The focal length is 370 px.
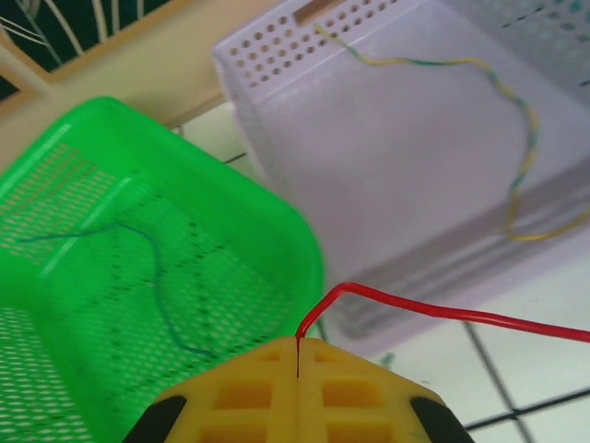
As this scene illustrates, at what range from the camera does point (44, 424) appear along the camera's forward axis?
11.30 inches

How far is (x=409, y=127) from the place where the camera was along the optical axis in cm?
33.5

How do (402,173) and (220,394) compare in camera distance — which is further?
(402,173)

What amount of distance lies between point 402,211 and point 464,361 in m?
0.12

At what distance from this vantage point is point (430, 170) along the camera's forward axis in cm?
30.8

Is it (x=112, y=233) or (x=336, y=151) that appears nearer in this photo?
(x=336, y=151)

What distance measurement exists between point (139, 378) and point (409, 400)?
320 millimetres

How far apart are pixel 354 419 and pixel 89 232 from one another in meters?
0.45

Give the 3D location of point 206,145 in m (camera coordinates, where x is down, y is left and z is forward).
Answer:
(-0.093, 0.103, 0.433)

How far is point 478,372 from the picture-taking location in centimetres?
23.5

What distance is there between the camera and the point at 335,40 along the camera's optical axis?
0.40m

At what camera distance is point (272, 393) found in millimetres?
68

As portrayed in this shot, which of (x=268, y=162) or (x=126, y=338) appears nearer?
(x=268, y=162)

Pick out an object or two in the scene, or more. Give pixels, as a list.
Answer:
- red cable (415, 305)
- dark thin cable (157, 277)
- yellow-green cable (532, 139)

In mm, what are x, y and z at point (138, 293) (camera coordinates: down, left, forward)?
(70, 155, 365)

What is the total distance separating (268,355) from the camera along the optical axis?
3.22 inches

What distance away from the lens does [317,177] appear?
34.8 cm

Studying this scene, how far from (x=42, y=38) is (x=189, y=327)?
344 mm
